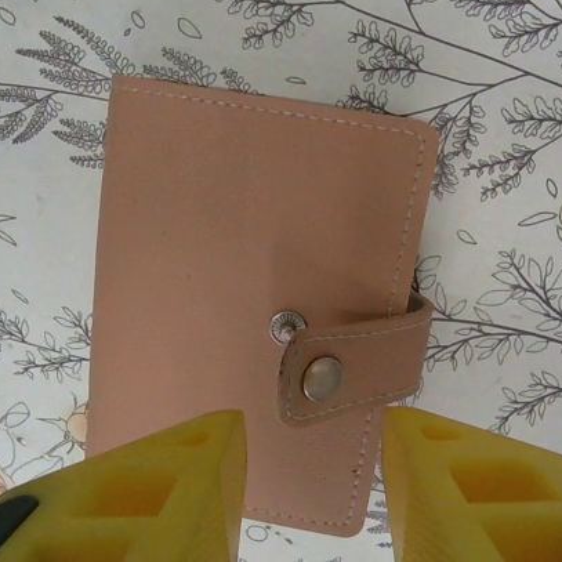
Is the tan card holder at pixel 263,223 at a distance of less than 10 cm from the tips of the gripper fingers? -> Yes
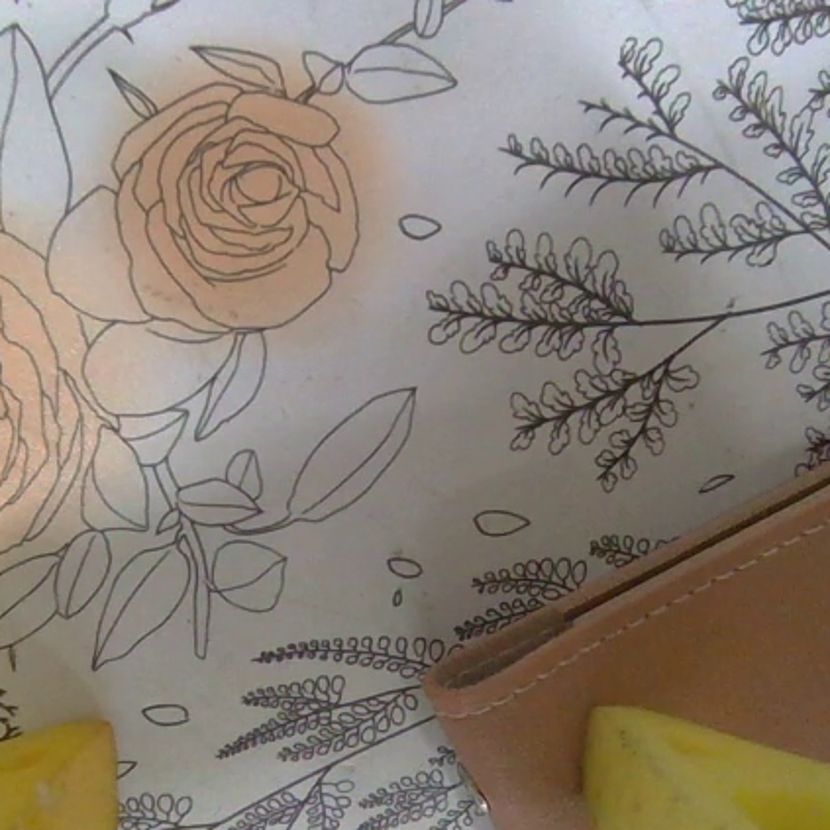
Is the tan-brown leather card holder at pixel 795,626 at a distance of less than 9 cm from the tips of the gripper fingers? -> Yes
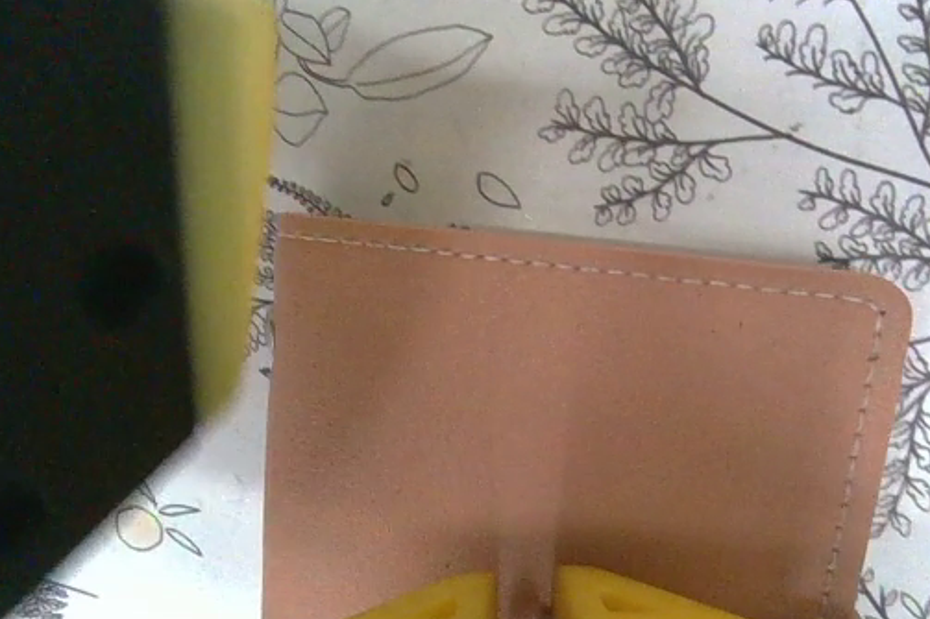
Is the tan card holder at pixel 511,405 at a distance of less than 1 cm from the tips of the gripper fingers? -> No
